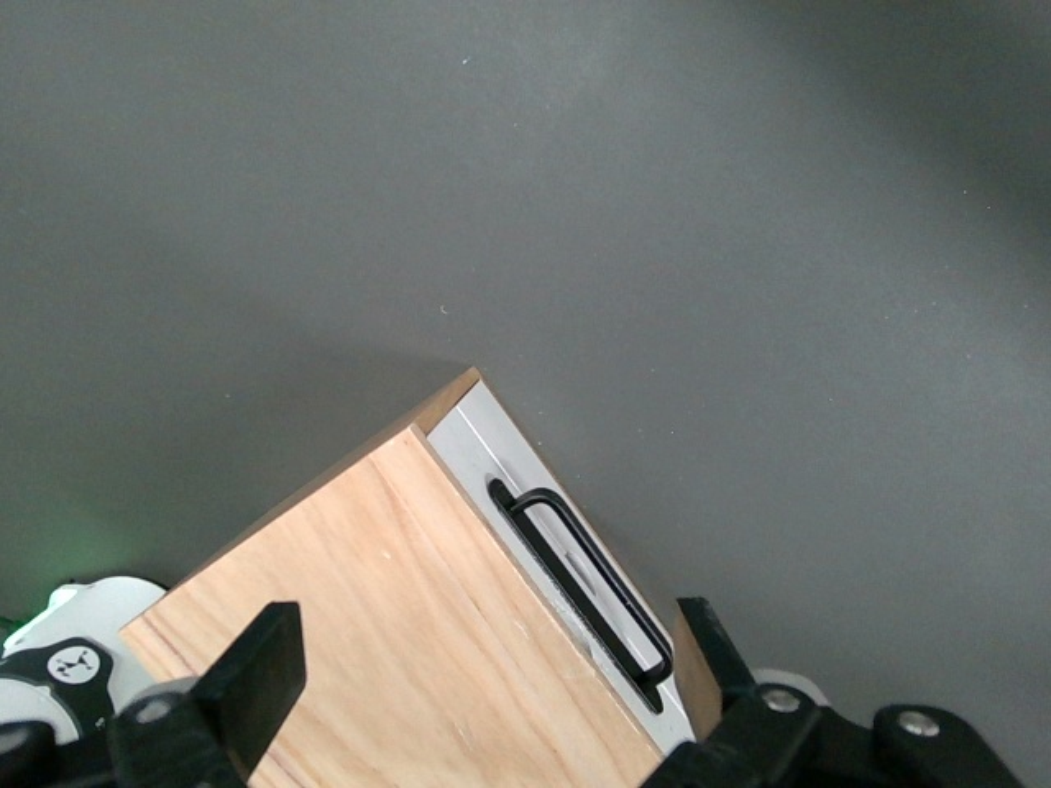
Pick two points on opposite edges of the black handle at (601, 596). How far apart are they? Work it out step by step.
Actual size ≈ 16.6 cm
Endpoints: (523, 493), (664, 679)
Apparent size = √((664 − 523)² + (679 − 493)²) = 233 px
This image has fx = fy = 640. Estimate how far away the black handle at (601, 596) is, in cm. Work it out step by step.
Distance = focal length × actual size / apparent size = 640 × 16.6 / 233 = 45.6 cm
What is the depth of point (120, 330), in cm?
59.7
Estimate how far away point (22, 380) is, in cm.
61.8
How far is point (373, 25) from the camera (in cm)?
51.7
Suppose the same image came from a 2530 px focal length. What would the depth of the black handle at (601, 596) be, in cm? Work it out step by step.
Distance = focal length × actual size / apparent size = 2530 × 16.6 / 233 = 180.2 cm
